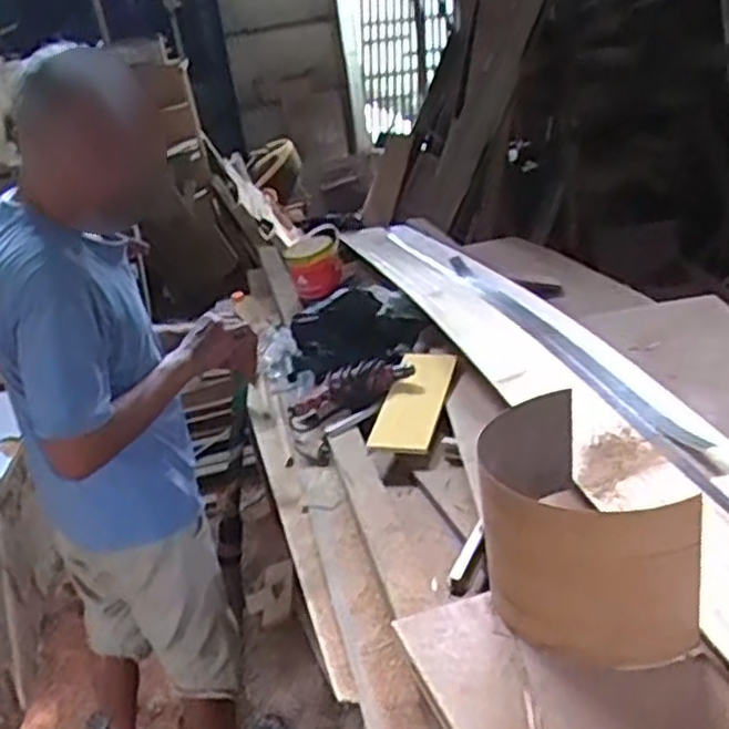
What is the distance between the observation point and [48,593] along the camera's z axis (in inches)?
90.78

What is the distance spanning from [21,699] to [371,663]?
142.9 cm

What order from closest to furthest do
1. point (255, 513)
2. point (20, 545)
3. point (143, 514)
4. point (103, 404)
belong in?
point (103, 404)
point (143, 514)
point (20, 545)
point (255, 513)

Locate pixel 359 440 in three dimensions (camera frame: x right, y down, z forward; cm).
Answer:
(-1.0, 15.0, 154.6)

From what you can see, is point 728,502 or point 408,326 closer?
point 728,502

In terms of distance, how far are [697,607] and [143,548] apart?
38.00 inches

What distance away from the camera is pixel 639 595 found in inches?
35.40

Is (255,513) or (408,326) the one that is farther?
(255,513)

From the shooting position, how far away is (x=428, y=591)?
1.166 meters

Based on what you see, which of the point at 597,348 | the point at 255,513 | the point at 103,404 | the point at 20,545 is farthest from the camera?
the point at 255,513

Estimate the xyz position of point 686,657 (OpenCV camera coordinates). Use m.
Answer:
(0.386, 0.351, 0.935)

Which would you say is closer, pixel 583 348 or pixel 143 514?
pixel 143 514

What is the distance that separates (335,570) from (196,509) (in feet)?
1.164

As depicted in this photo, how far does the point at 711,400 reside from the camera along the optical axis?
1404mm

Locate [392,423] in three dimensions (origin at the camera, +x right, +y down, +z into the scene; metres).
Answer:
(0.056, 0.118, 1.552)

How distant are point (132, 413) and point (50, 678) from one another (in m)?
1.281

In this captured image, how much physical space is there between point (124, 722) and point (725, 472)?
4.658 ft

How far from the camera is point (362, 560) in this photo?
1.280 m

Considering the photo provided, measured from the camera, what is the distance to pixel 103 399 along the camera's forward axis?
1243mm

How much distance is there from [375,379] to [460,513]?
1.335ft

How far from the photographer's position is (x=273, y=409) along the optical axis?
180.7cm

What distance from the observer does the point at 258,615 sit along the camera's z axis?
2343 mm

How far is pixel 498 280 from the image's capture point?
2005 millimetres
